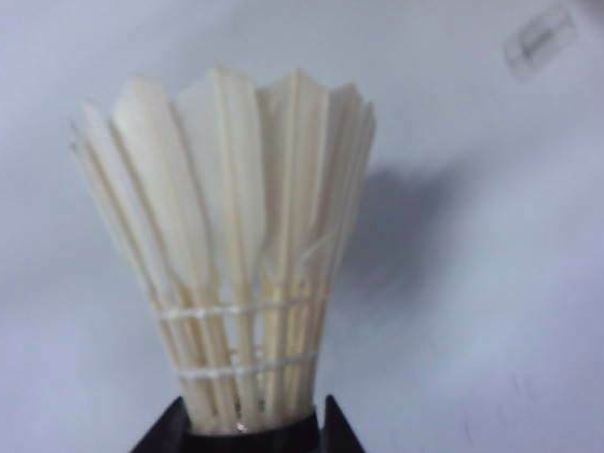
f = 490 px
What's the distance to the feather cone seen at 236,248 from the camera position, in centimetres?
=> About 8.2 centimetres from the camera.
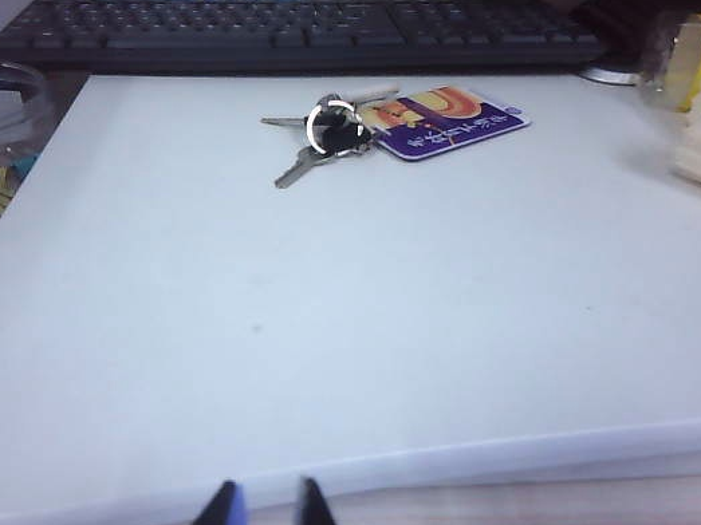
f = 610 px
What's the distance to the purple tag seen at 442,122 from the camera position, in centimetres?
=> About 38.2 centimetres from the camera.
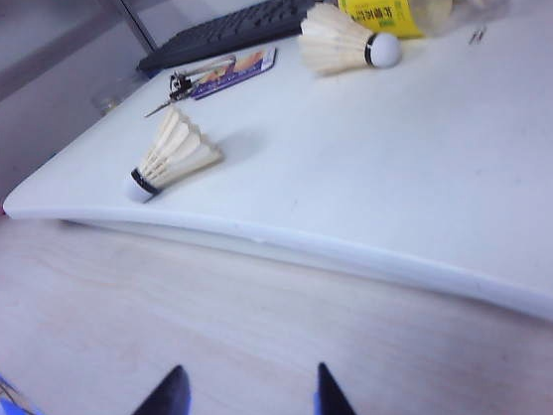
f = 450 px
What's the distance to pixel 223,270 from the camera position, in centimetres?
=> About 36.9 centimetres from the camera.
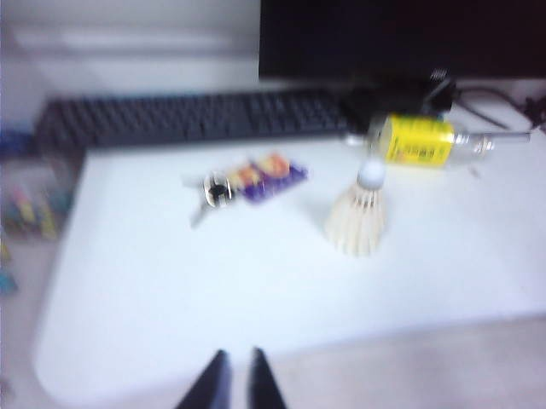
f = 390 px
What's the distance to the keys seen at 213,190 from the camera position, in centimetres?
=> About 47.4 centimetres from the camera.
